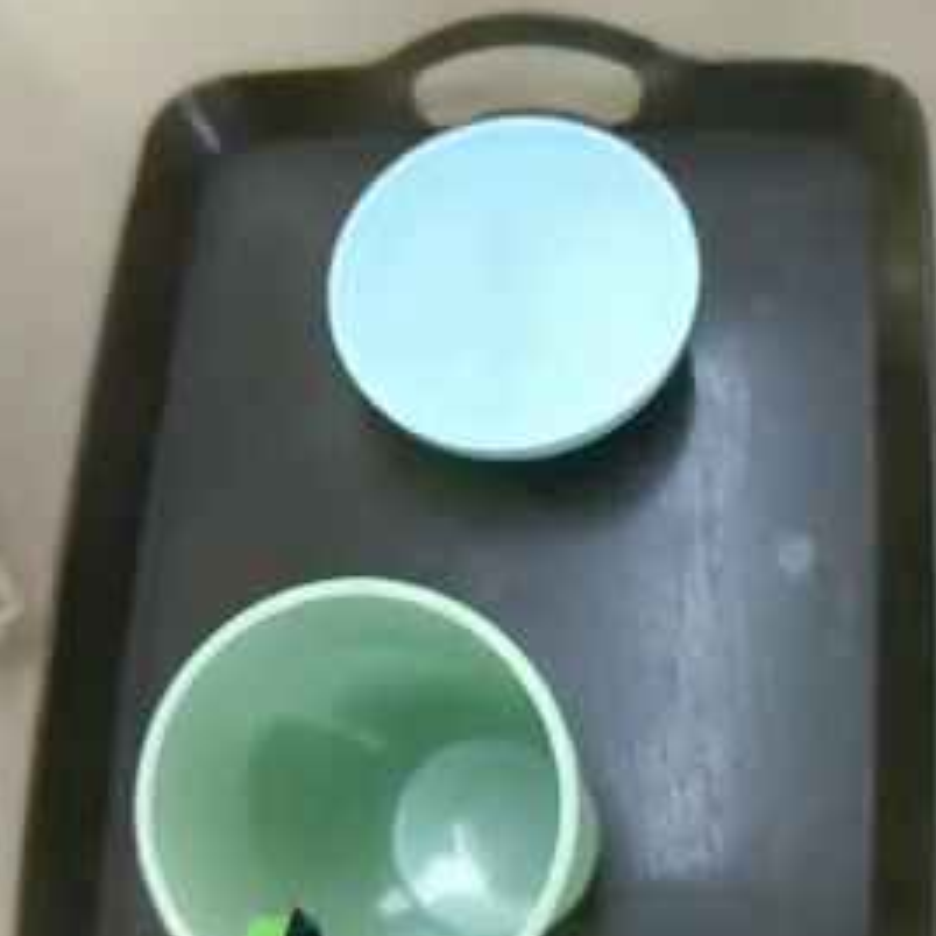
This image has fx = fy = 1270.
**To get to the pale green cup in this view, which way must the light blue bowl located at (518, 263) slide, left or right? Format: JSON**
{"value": "left"}

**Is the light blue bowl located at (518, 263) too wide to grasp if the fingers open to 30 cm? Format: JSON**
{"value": false}

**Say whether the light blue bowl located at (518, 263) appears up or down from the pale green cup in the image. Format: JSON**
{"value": "up"}

